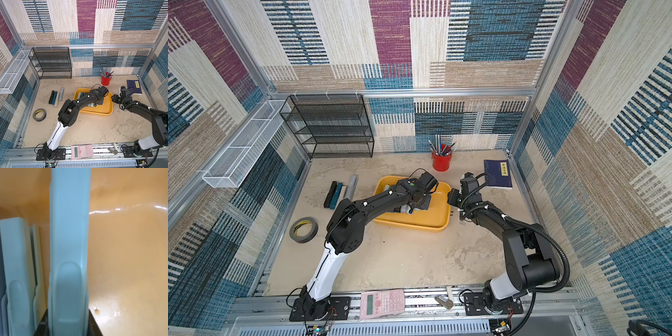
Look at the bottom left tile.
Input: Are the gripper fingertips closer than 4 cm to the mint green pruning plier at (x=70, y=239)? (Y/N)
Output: N
